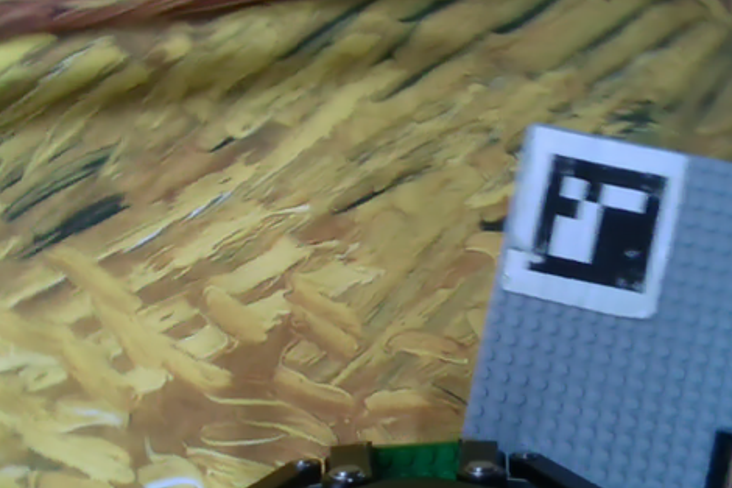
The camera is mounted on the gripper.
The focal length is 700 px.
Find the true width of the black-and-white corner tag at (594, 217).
That'd be about 6.8 cm.

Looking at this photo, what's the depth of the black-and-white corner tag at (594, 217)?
Looks like 29.4 cm.

